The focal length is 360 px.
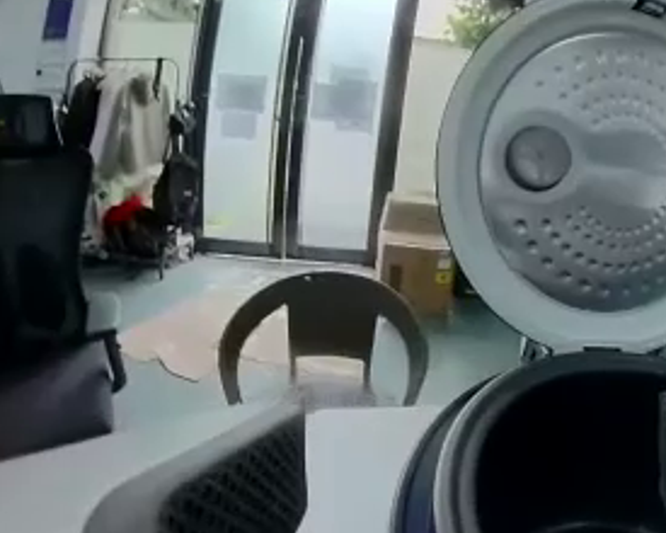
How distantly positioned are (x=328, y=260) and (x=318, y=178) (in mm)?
844

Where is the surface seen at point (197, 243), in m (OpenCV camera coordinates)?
(-1.416, -0.219, 4.075)

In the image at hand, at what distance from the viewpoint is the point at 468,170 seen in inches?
10.09

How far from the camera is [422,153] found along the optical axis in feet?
11.50

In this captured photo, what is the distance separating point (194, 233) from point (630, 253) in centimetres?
418.6

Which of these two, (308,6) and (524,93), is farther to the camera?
(308,6)

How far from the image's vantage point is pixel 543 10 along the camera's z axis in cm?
20.3

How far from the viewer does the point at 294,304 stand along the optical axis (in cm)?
137.8

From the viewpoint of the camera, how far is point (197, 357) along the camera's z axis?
233.4 cm

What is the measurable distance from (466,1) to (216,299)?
3.58m

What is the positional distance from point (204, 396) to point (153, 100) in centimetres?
263.0

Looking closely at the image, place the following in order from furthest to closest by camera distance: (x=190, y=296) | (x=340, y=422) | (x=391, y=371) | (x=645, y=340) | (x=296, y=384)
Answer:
(x=190, y=296) → (x=391, y=371) → (x=296, y=384) → (x=340, y=422) → (x=645, y=340)

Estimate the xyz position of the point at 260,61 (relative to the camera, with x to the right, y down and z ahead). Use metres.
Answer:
(-0.814, -1.931, 3.466)

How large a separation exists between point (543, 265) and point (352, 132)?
3.54 meters

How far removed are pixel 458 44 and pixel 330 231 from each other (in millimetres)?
2305

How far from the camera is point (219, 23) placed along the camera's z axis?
3408 millimetres

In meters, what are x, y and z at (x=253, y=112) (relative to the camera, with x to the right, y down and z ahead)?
(-0.842, -1.459, 3.620)

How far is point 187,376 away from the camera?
2.14 meters

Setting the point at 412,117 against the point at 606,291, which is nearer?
the point at 606,291

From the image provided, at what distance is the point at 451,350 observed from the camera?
8.040 ft

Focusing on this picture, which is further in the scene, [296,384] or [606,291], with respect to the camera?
[296,384]

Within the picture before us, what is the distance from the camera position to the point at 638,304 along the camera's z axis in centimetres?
23.4

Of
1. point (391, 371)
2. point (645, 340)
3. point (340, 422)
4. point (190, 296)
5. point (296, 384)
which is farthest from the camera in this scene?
point (190, 296)
